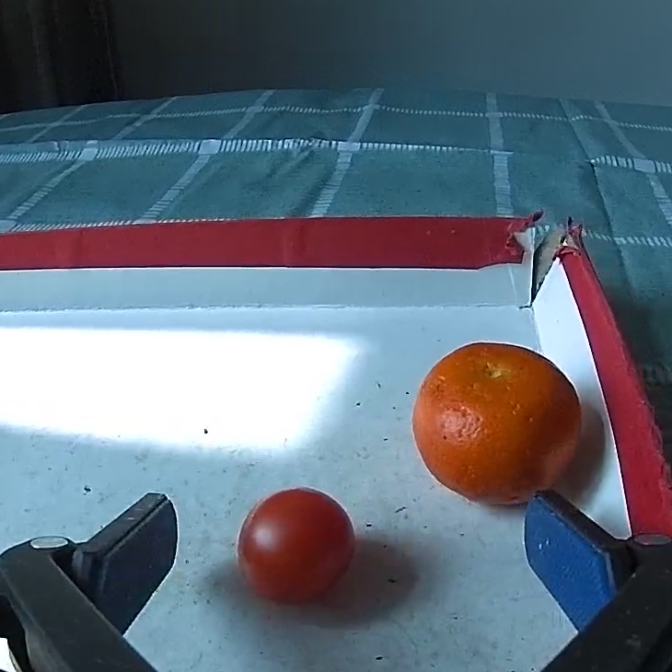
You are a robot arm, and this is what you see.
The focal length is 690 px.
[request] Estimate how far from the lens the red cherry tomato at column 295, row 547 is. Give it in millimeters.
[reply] 147mm.
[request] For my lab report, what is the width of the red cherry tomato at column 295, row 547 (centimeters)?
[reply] 2.7cm.
